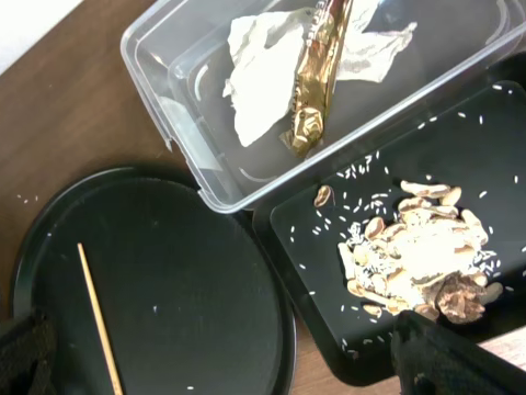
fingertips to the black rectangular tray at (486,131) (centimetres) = 33.2
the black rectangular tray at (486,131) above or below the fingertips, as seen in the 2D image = above
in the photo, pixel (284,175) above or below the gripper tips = above
